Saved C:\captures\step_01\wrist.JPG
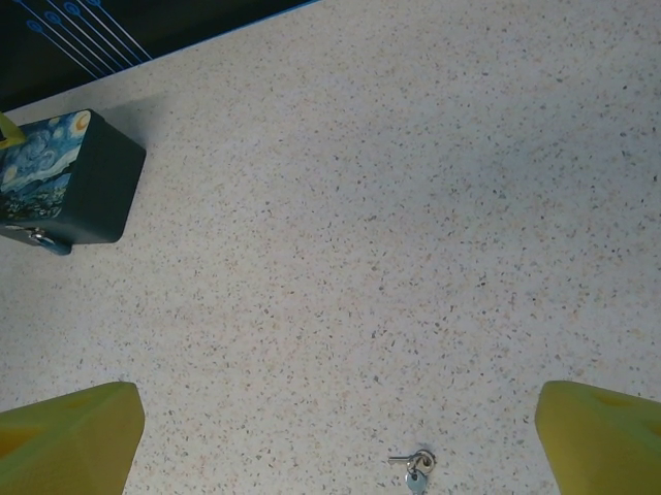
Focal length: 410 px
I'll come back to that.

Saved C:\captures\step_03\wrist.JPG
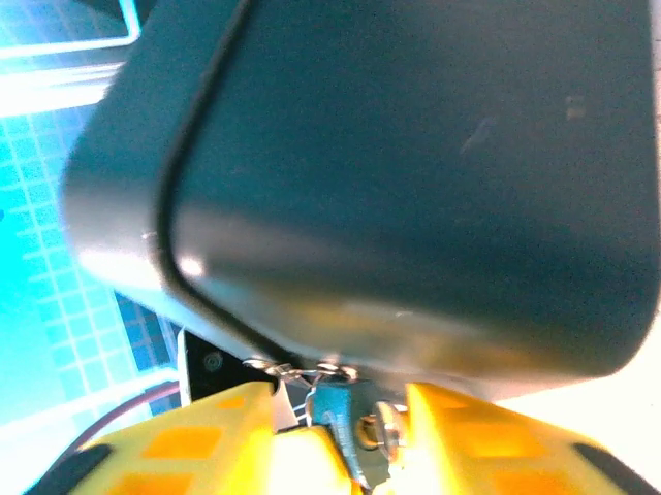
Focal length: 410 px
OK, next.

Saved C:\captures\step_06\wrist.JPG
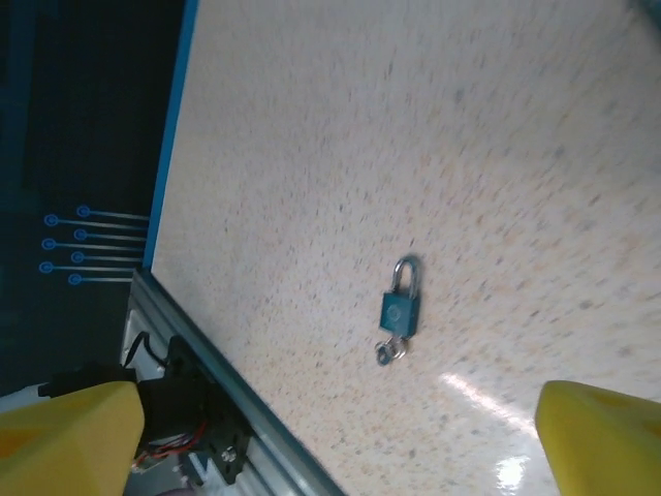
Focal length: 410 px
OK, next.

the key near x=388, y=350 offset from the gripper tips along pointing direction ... 14.0 cm
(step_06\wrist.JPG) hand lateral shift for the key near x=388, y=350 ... 3.5 cm to the right
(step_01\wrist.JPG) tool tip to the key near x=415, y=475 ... 20.9 cm
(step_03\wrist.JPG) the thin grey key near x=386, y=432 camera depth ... 9.9 cm
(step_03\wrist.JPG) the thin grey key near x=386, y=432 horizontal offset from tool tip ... 1.2 cm to the right
